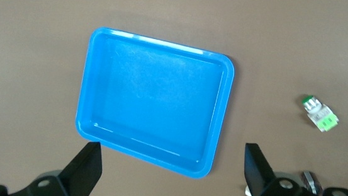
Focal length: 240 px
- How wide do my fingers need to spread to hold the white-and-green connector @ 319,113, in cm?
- ~3.7 cm
